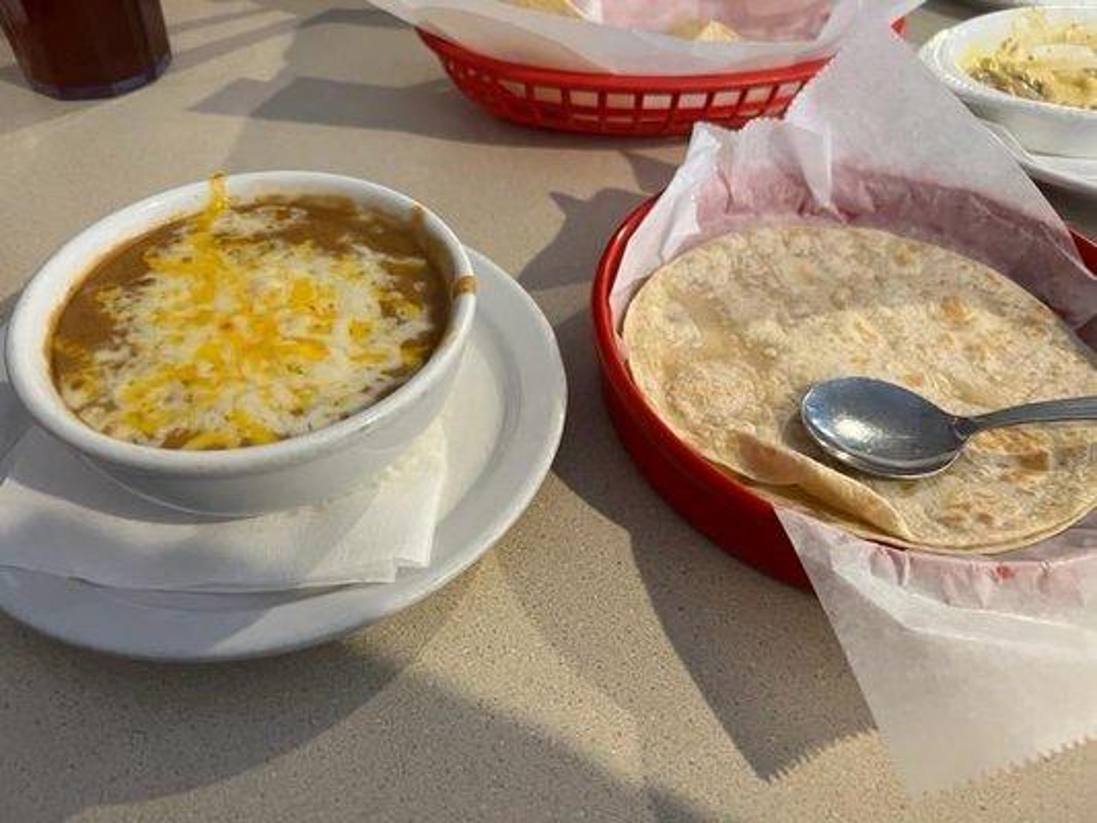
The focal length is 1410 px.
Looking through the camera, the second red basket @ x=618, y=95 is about 69.0 cm away.
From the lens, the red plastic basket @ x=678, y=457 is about 51.0 cm away.
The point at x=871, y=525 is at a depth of 50.4 cm.
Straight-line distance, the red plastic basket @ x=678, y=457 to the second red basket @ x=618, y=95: 24.8 cm.
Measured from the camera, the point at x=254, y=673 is 48.6 cm away.
